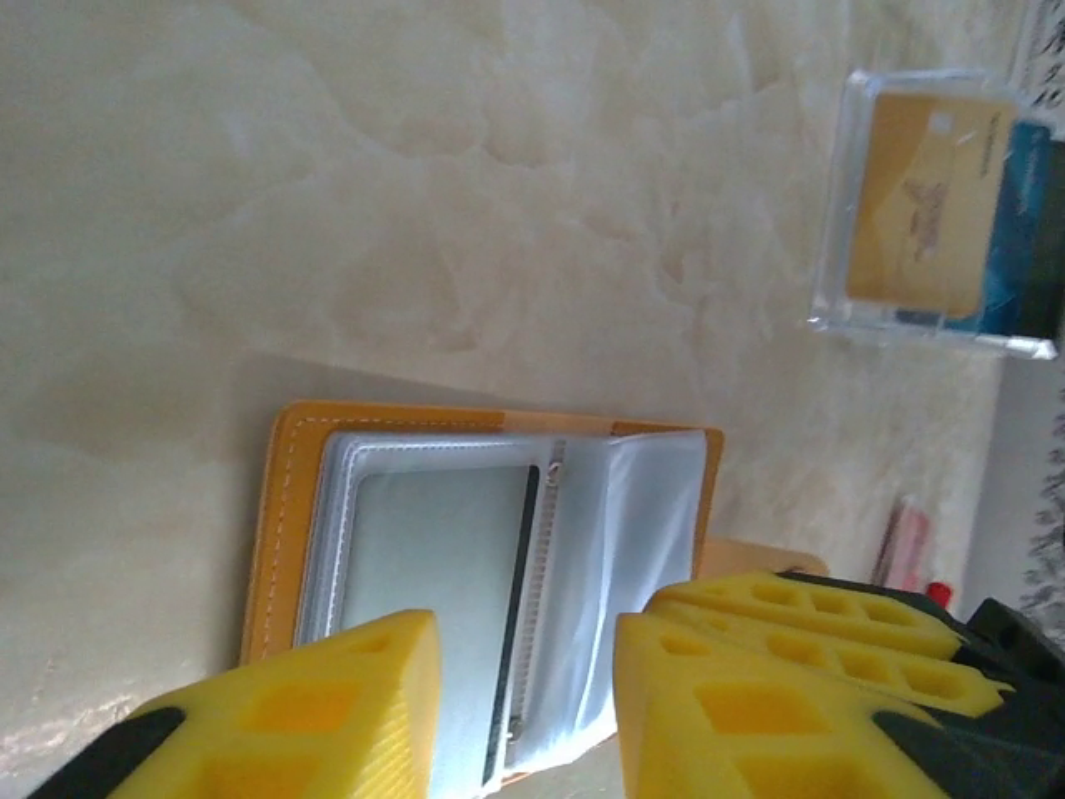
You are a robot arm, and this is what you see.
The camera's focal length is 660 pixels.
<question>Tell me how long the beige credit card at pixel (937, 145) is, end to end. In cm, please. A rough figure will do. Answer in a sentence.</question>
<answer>Along its longest axis, the beige credit card at pixel (937, 145) measures 9 centimetres.</answer>
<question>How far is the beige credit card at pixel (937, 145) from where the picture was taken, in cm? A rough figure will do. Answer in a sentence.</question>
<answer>The beige credit card at pixel (937, 145) is at a depth of 27 centimetres.</answer>
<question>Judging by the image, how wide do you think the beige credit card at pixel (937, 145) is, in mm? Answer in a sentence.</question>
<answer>The real width of the beige credit card at pixel (937, 145) is roughly 54 millimetres.</answer>
